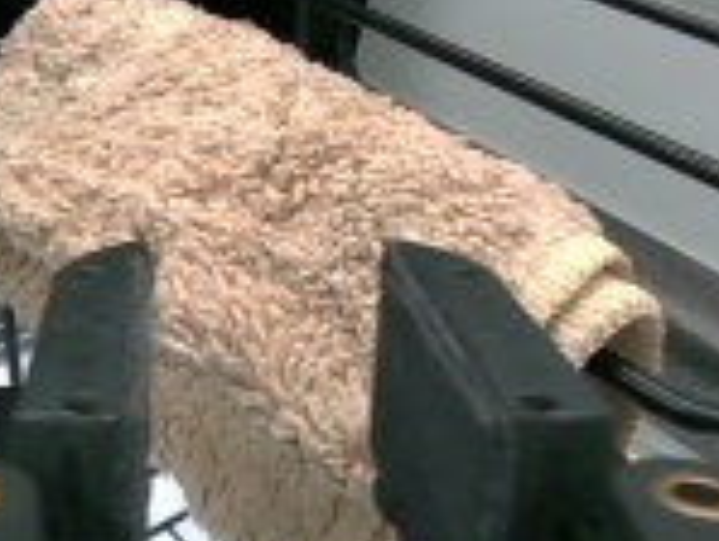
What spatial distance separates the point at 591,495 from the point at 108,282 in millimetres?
47

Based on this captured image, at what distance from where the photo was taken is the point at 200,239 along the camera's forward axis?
15.4 centimetres

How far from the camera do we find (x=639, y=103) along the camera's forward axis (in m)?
1.559

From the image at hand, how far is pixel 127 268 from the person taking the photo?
0.336 ft

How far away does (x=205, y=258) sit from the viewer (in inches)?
6.00

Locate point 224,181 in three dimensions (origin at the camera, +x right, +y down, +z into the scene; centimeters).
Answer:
(-2.1, -1.4, 16.0)

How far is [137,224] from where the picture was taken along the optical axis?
15.7 cm

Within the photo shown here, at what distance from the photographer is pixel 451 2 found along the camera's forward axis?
1.719 meters

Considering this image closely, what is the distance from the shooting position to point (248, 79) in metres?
0.176

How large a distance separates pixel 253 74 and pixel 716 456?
1333 mm

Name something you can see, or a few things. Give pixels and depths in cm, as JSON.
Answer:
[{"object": "tan fluffy towel", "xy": [243, 166], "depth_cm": 16.1}]

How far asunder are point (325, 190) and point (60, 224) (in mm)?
43

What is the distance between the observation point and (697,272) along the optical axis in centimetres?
159.5

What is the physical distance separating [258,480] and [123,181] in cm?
5.1

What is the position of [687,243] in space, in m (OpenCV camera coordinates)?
(0.455, -0.039, 1.594)
